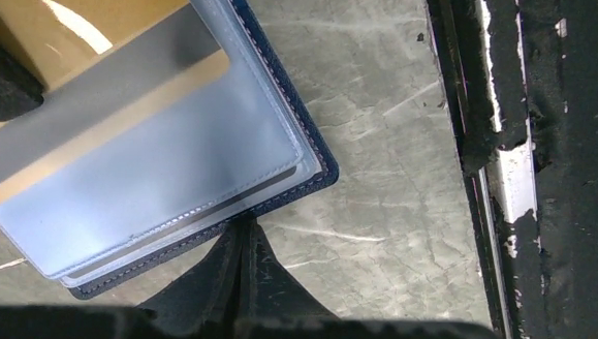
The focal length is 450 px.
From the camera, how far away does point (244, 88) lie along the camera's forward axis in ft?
0.379

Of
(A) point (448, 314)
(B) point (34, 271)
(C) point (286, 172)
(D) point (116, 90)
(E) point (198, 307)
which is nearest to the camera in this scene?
(E) point (198, 307)

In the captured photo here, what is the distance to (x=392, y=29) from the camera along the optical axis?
0.119 m

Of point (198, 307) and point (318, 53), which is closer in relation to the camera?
point (198, 307)

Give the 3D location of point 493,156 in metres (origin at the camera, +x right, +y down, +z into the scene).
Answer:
(0.059, -0.004, 0.141)

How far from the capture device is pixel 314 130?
13.0 cm

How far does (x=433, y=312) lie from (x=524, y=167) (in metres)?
0.068

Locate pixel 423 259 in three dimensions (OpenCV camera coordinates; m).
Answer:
(0.044, 0.032, 0.163)

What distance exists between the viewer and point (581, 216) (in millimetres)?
155

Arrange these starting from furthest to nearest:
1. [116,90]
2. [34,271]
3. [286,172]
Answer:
[34,271] > [286,172] > [116,90]

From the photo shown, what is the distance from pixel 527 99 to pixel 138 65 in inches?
4.19

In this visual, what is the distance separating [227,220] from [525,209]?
0.098m

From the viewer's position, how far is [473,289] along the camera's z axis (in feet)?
0.565

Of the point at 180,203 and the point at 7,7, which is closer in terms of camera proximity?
the point at 7,7

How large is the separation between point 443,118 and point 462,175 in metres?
0.022

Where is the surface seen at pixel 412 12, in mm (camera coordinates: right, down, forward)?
(29, -40, 118)

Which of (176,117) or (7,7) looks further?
(176,117)

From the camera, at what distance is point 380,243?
15.7 centimetres

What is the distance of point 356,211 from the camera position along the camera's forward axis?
0.149 meters

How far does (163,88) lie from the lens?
110mm

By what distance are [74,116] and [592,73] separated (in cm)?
13.9

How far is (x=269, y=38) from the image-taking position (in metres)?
0.118
